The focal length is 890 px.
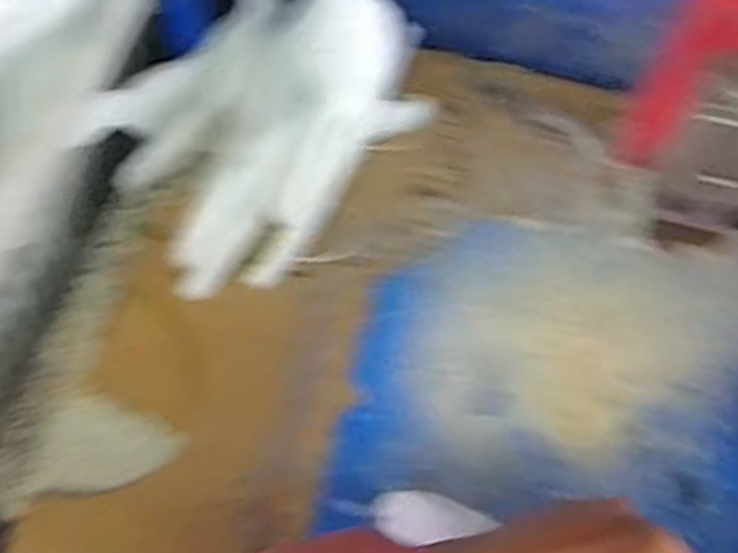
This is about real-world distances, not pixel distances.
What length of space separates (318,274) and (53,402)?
20.2 cm

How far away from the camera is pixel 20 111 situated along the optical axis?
22.19 inches

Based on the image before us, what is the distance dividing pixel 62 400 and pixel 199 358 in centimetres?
9.5

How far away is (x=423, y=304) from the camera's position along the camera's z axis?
2.071 feet

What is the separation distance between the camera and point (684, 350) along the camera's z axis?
631mm

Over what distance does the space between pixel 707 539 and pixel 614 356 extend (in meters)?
0.125

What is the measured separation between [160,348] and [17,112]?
0.185m

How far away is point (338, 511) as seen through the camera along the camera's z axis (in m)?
0.550

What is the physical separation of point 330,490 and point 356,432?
0.042m

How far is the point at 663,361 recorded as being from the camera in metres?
0.625

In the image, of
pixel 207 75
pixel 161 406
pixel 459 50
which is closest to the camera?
pixel 161 406

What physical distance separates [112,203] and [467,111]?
0.293m

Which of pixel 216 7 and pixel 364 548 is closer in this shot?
pixel 364 548

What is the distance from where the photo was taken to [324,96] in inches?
24.23

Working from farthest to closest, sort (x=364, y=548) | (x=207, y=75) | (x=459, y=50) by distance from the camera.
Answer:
(x=459, y=50) > (x=207, y=75) > (x=364, y=548)

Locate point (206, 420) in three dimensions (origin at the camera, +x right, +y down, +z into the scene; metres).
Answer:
(-0.106, 0.093, 0.575)

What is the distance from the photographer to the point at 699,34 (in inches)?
13.35

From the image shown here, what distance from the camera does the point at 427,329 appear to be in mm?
621

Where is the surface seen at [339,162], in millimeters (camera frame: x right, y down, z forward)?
(-21, -81, 626)

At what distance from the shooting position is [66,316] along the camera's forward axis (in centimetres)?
62.6

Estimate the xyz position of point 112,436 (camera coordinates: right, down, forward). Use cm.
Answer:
(-16.6, 10.3, 56.8)

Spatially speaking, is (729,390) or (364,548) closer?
(364,548)

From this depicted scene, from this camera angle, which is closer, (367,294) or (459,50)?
(367,294)
